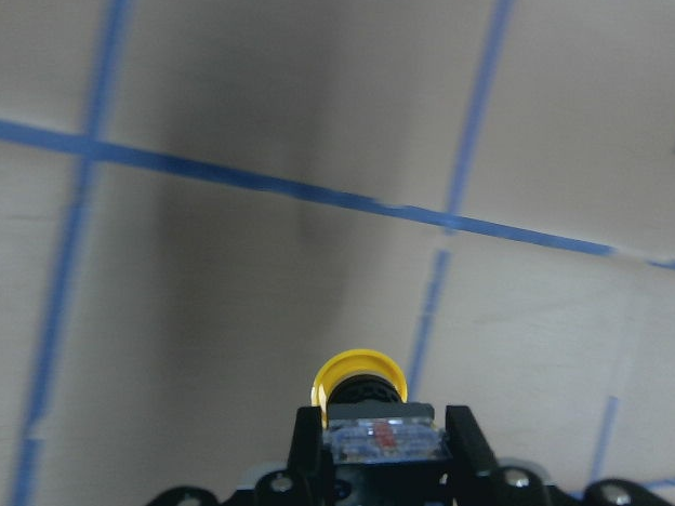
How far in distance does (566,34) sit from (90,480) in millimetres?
453

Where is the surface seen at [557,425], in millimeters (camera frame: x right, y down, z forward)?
(203, 160, 460)

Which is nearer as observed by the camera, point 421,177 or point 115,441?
point 115,441

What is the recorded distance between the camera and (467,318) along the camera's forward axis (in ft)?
1.290

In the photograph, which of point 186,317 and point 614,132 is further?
point 614,132

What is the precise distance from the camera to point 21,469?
27.6 cm

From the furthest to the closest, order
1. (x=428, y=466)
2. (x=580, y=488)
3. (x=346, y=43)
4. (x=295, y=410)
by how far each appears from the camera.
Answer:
(x=580, y=488), (x=295, y=410), (x=346, y=43), (x=428, y=466)

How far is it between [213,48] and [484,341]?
11.48 inches

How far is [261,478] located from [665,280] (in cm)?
51.2

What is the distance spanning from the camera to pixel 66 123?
260 millimetres

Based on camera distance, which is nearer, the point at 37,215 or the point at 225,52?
the point at 37,215

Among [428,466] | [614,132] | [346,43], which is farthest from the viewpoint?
[614,132]

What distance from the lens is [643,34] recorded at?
1.391ft

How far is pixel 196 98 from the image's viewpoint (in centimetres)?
28.5

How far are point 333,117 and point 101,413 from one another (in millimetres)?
226

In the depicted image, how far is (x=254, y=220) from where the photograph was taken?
310mm

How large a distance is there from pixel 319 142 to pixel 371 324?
133 millimetres

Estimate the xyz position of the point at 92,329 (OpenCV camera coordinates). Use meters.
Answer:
(-0.136, 0.042, 0.281)

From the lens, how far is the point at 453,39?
1.142ft

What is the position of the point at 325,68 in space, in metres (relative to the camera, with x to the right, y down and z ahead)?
(-0.008, -0.115, 0.313)

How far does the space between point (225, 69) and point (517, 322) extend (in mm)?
299

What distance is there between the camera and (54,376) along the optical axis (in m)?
0.276

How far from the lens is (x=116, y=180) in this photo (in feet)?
0.899
